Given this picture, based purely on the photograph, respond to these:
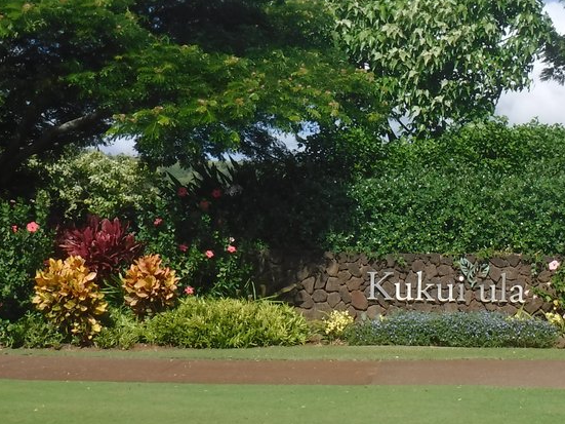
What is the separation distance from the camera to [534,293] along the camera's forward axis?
55.1ft

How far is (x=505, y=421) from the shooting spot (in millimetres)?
9743

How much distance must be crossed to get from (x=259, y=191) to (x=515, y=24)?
6.58 m

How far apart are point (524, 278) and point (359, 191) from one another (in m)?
2.69

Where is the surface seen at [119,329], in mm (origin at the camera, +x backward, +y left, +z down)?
(-16150, 2082, 1509)

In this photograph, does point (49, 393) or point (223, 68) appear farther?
point (223, 68)

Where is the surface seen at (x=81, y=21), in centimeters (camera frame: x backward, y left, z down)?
(-1669, 263, -251)

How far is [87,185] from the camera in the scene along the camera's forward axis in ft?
83.5

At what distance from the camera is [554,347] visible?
15259 mm

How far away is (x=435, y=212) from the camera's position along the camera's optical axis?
17417 millimetres

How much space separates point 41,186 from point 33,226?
620cm

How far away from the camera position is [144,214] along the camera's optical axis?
58.6 ft

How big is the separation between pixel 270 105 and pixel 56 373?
4.67 m

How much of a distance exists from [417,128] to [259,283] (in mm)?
5783

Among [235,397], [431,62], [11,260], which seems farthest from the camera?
[431,62]

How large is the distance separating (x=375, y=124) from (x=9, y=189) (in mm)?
6897

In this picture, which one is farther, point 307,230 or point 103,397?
point 307,230

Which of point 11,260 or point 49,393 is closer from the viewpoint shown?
point 49,393

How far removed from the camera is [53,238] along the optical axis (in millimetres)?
17071

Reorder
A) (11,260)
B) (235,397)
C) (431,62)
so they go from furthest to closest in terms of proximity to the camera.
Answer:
(431,62) > (11,260) > (235,397)

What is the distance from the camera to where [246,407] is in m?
10.8

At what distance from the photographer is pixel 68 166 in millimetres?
25892

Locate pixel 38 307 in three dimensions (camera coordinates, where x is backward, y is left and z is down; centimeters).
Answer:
(-1613, 309, 122)
